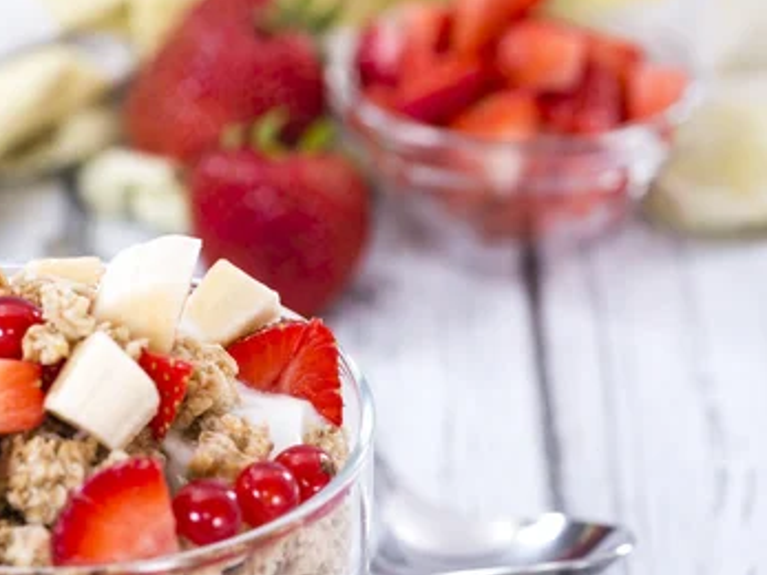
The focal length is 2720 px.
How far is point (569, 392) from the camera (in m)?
0.675
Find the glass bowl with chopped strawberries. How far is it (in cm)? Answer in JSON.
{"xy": [507, 111], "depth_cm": 71.6}
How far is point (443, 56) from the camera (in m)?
0.736
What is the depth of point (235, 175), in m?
0.691
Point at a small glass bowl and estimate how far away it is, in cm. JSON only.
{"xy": [505, 166], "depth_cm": 70.9}
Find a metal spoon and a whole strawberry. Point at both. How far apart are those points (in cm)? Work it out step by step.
Metal spoon: pixel (480, 545), depth: about 59.0 cm
Whole strawberry: pixel (226, 71), depth: about 73.0 cm
Difference across the image: about 13.6 cm
Depth difference = 73.0 - 59.0 = 14.0 cm
Distance = sqrt(difference across the image^2 + depth difference^2) = sqrt(13.6^2 + 14.0^2) = 19.5 cm
